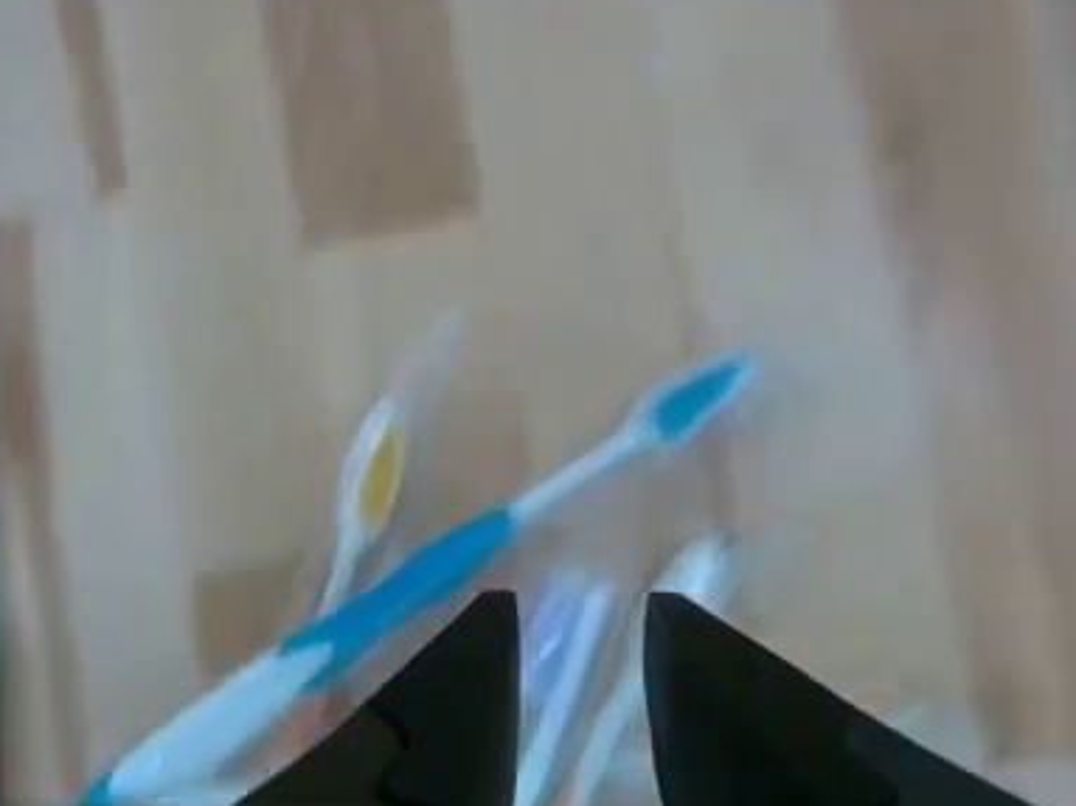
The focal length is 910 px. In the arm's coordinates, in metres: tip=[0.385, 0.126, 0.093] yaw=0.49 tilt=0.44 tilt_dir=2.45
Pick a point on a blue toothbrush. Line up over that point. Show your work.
Blue toothbrush: pixel (442, 565)
Spot straight below the gripper: (619, 573)
Error right in the image ≈ -0.040 m
Error up in the image ≈ 0.002 m
Image right, in the arm's axes = (cos(yaw), sin(yaw)) = (cos(0.49), sin(0.49)) = (0.882, 0.471)
Image up, in the arm's axes = (-sin(yaw), cos(yaw)) = (-0.471, 0.882)
Move = error right * image right + error up * image up = -0.040 * (0.882, 0.471) + 0.002 * (-0.471, 0.882) = (-0.036, -0.017) m
New position = tip + move = (0.385, 0.126) + (-0.036, -0.017) = (0.349, 0.109) m
Distance to move = sqrt((-0.036)^2 + (-0.017)^2) = 0.040 m
Lined up before the move (within 0.02 m)? 0.040 >= 0.02, so no
